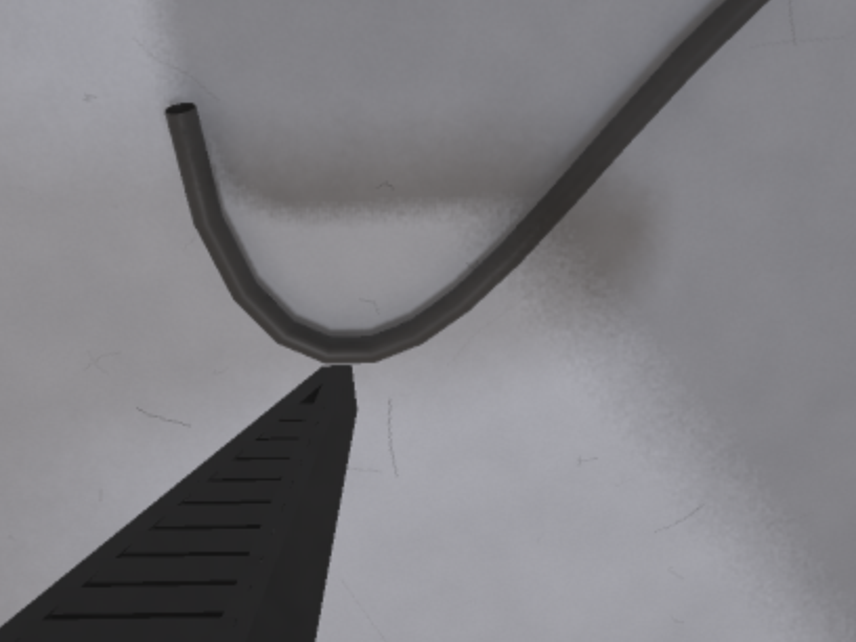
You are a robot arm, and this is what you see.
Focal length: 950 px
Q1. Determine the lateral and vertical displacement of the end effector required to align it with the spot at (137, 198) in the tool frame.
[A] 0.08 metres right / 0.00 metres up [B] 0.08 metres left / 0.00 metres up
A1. B

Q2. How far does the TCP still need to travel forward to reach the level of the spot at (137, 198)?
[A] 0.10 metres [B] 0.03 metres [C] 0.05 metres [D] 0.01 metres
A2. C

